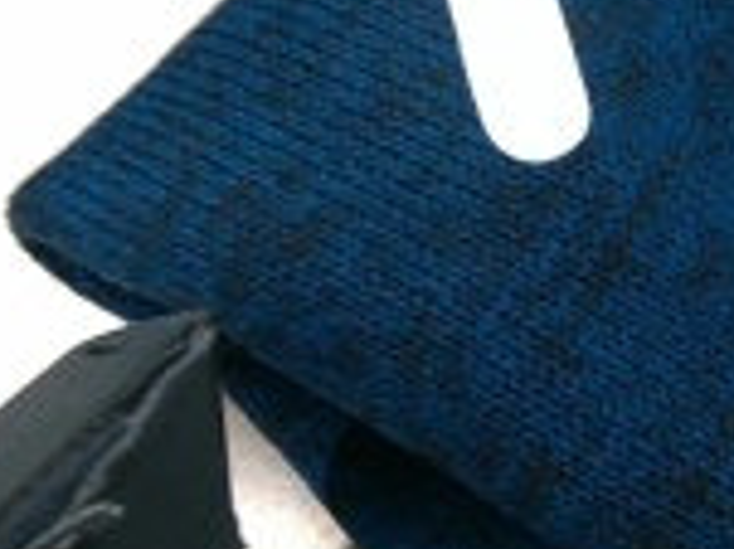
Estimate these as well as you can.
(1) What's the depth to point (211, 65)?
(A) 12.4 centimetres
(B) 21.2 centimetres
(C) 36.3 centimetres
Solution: A
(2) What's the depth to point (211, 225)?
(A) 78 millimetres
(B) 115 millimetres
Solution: B
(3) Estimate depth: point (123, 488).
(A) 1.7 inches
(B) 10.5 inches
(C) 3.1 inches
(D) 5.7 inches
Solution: C
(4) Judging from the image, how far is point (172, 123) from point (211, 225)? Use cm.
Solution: 1.1 centimetres
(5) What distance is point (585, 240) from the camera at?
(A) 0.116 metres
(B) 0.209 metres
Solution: A
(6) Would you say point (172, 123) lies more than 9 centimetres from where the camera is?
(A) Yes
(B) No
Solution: A
